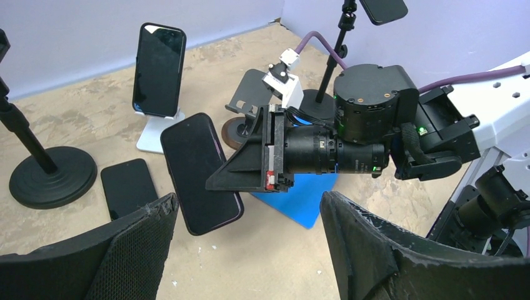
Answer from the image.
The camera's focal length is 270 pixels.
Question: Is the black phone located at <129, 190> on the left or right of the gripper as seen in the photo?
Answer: Left

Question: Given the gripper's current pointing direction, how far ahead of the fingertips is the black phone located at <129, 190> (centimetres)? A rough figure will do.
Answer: Around 16 centimetres

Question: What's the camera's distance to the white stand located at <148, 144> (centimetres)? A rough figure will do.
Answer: Around 49 centimetres

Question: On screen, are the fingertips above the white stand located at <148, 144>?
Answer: No

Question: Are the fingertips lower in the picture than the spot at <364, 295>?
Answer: No

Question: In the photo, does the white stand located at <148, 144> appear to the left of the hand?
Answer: Yes

